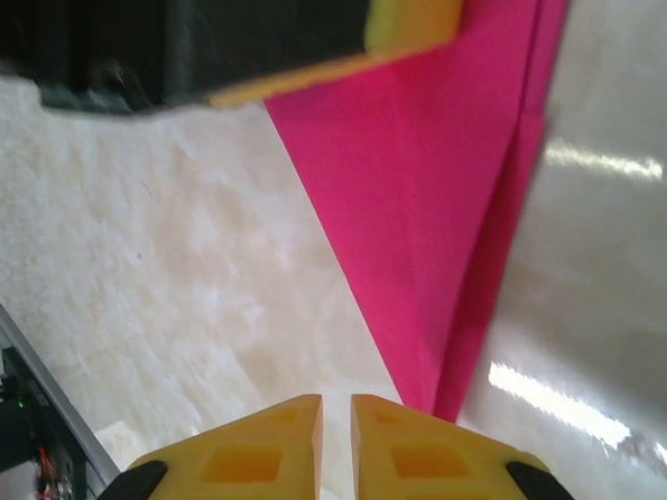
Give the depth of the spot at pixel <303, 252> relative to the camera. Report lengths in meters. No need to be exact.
0.15 m.
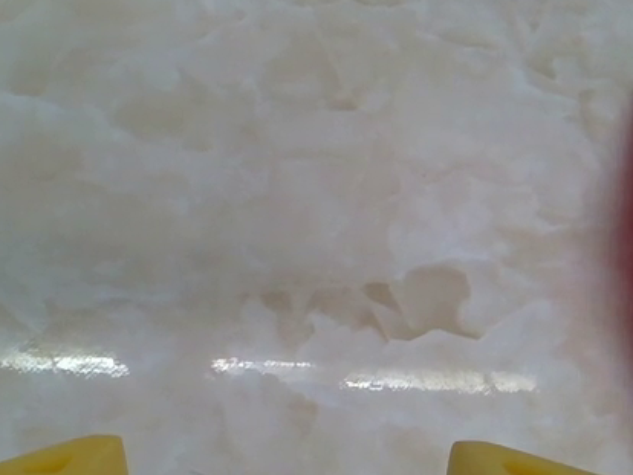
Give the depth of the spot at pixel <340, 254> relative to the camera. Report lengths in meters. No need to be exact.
0.21 m.
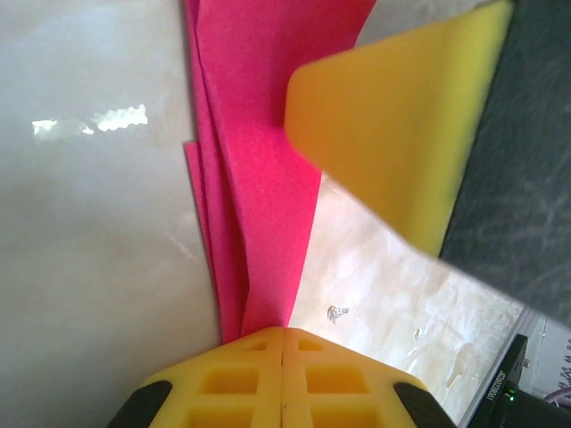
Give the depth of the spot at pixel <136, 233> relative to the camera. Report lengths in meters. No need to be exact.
0.06 m.
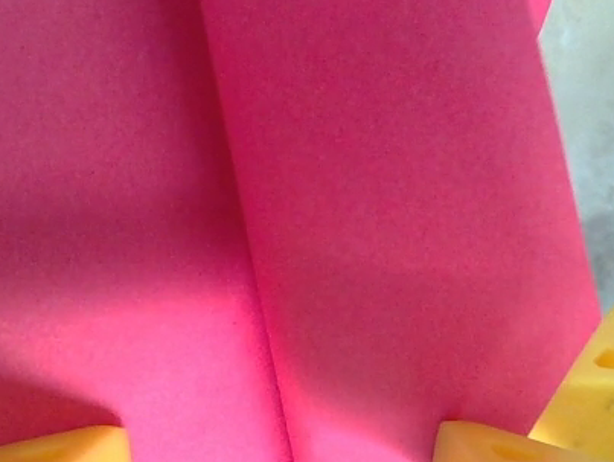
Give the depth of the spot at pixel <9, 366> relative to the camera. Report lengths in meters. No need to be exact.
0.07 m.
